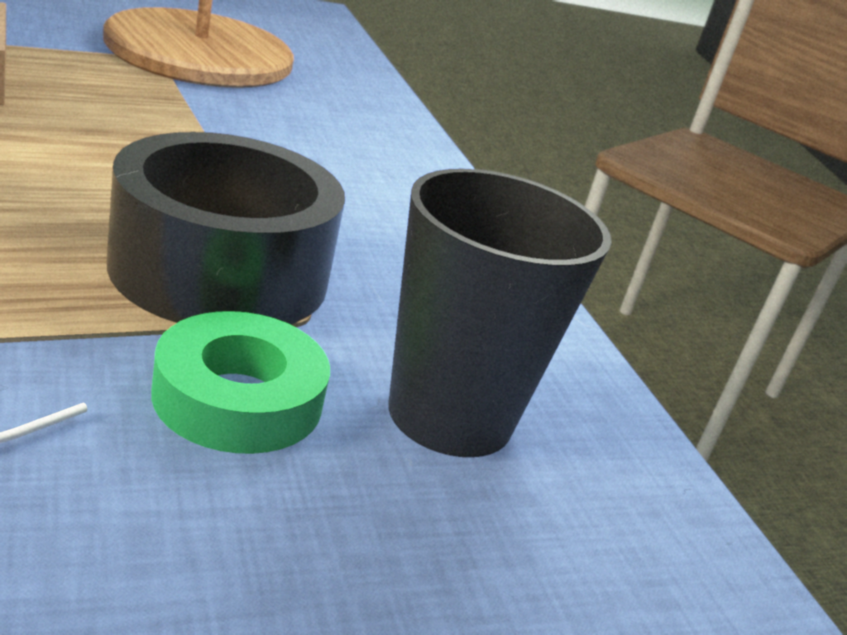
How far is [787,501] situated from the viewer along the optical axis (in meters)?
1.76

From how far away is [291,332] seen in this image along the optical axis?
38.2 centimetres

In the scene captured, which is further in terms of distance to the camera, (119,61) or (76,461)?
(119,61)

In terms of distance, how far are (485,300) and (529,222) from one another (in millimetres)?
67

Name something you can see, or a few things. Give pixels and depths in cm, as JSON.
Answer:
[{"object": "cup", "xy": [485, 303], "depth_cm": 32.4}]

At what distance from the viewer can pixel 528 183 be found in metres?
0.37

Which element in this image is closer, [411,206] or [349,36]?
[411,206]

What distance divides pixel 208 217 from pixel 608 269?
214.7 cm

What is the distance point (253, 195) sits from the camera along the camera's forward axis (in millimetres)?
463

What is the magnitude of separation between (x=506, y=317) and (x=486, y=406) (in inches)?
1.68

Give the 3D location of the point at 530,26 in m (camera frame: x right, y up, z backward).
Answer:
(0.525, 1.428, -4.665)

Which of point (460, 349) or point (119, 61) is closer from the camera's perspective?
point (460, 349)

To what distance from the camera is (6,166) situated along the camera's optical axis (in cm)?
48.3

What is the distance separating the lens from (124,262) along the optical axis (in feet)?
1.31

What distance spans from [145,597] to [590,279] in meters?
0.18

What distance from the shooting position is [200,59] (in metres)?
0.65

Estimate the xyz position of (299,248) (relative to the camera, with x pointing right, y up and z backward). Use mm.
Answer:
(-51, 29, -396)

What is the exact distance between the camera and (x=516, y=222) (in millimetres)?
380
